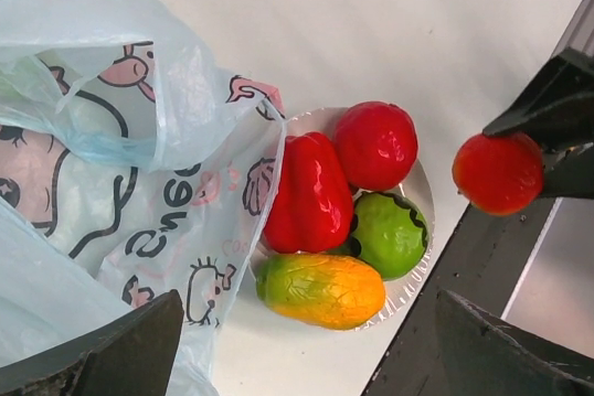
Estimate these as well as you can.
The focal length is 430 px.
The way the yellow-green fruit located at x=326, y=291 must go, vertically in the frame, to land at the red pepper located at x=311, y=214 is up.
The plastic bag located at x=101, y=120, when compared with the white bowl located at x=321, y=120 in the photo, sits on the left.
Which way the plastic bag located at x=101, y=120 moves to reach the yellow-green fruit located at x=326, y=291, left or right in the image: right.
